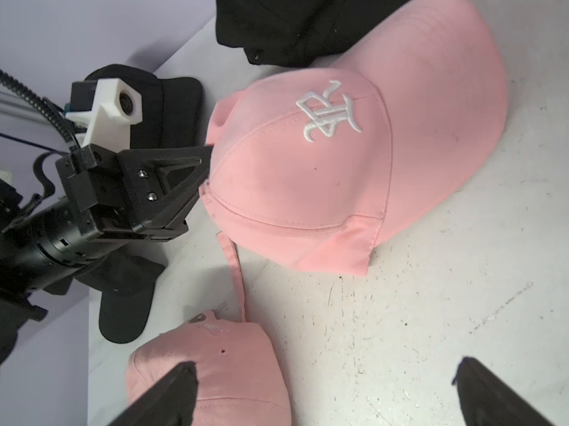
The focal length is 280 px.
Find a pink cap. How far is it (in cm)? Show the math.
Pixel: (346, 145)
Endpoints: (321, 69), (405, 227)
Span in the image = √((405 − 321)² + (227 − 69)²) = 179 px
True span ≈ 11.6 cm
Depth = focal length × true span ÷ span in the image = 280 × 11.6 ÷ 179 = 18.1 cm
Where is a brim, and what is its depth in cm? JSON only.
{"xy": [428, 56], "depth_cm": 17.7}
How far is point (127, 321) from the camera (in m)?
0.473
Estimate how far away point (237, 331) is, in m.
0.290
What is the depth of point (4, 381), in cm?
51.7
